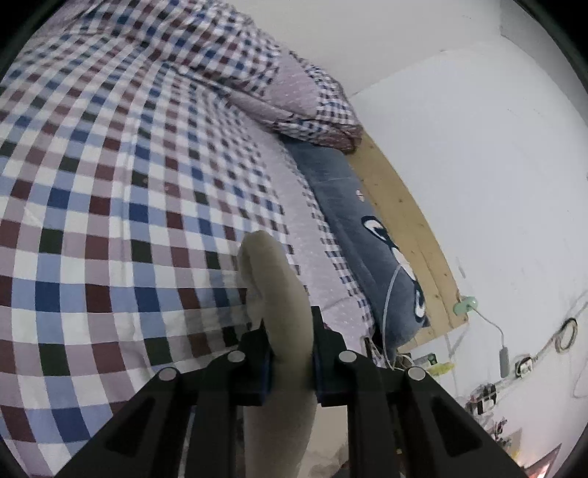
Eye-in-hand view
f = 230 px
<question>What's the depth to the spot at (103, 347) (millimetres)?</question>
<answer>Estimated at 120 millimetres.</answer>
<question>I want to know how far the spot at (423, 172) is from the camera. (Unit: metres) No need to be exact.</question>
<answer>I'd estimate 0.99 metres.</answer>
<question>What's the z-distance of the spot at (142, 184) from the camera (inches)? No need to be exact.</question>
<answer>Roughly 9 inches from the viewpoint.</answer>
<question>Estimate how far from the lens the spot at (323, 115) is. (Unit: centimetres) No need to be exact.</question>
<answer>Approximately 78 centimetres.</answer>
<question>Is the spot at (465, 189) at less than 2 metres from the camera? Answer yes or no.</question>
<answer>yes</answer>
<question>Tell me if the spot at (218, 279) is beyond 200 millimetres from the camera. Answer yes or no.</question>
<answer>yes</answer>
